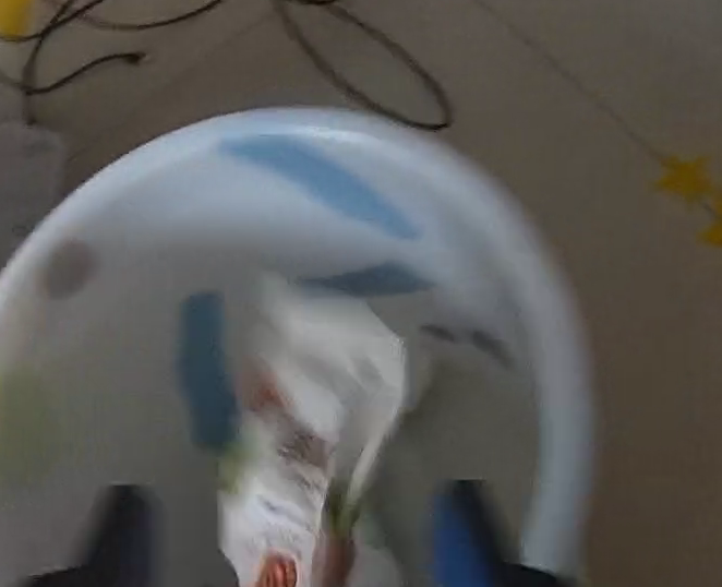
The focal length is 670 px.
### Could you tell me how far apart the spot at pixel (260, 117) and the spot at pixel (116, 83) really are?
42.4 centimetres

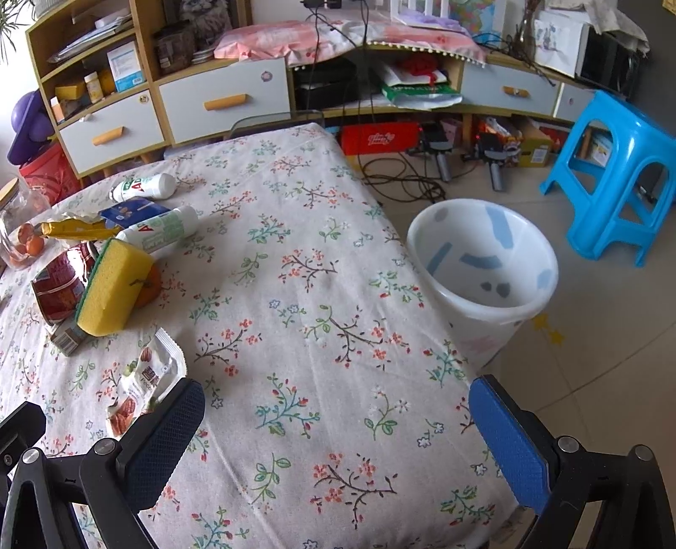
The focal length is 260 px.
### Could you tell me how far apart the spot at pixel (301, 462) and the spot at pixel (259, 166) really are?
41.5 centimetres

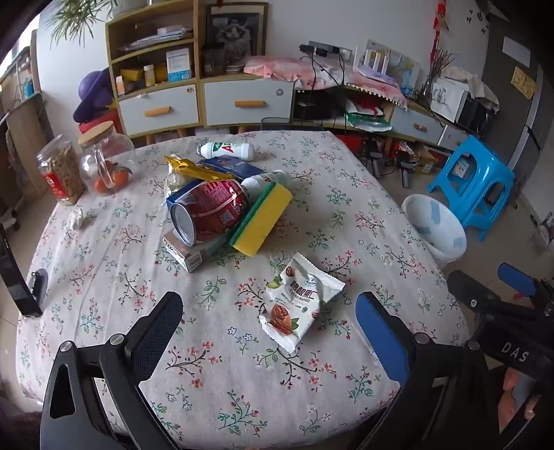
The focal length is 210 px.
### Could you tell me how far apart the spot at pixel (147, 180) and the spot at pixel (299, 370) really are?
40.0 centimetres

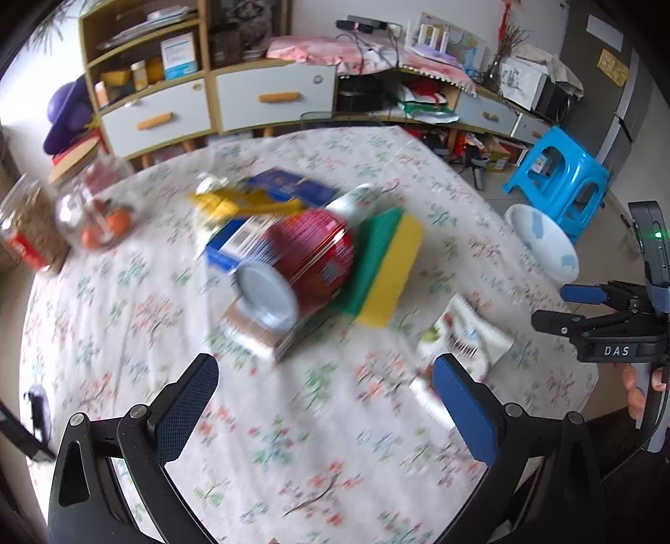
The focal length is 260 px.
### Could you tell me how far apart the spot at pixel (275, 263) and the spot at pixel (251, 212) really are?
5.6 centimetres

